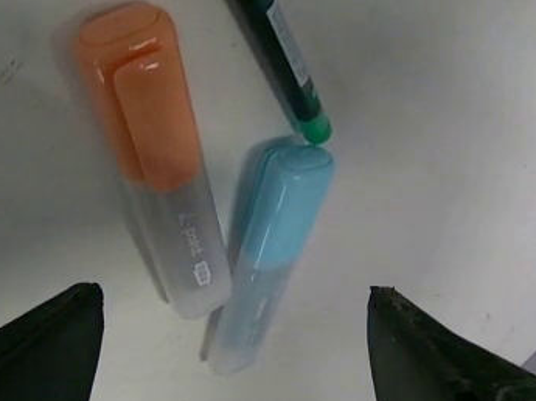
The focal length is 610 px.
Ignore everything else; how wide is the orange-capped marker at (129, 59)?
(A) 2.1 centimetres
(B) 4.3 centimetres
(A) 2.1 centimetres
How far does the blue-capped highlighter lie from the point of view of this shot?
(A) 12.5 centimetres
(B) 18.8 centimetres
(B) 18.8 centimetres
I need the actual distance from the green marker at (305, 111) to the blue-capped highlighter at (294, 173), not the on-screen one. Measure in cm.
1.9 centimetres
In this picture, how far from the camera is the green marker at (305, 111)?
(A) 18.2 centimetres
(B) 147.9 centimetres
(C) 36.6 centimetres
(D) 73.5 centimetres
(A) 18.2 centimetres
